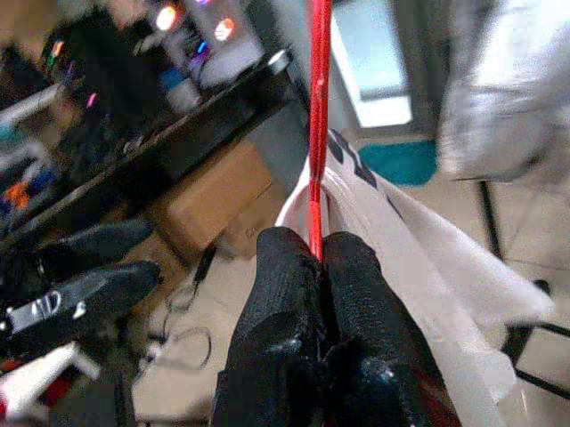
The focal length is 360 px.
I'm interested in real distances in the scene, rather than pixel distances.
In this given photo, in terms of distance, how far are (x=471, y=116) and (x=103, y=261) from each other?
396 mm

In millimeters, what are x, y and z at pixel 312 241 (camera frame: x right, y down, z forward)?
(7, 8, 94)

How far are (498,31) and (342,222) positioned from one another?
1.070ft

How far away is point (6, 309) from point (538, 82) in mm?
451

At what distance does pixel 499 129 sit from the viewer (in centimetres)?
40.8

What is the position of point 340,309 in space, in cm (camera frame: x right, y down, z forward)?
(1.0, 1.8, 6.6)

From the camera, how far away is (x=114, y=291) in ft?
0.623

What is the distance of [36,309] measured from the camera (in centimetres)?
18.3

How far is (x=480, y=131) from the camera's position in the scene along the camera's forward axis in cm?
41.4

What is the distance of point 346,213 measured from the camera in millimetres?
126

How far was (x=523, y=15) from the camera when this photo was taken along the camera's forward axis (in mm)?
315

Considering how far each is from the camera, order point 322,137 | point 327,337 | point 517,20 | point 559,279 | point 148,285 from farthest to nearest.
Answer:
1. point 559,279
2. point 517,20
3. point 148,285
4. point 322,137
5. point 327,337

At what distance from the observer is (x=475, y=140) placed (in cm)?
42.6

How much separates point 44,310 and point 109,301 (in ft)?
0.100

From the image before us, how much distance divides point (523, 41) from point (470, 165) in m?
0.170

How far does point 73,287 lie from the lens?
18.6cm

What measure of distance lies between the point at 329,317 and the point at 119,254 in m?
0.238

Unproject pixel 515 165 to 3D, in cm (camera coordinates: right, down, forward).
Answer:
(29.9, -5.8, 46.2)

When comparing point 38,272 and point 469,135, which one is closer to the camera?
point 38,272

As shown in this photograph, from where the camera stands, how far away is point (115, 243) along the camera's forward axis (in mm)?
263

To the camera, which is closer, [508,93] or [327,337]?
[327,337]

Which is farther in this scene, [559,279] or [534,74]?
[559,279]

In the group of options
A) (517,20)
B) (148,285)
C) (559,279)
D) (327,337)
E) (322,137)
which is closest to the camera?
(327,337)
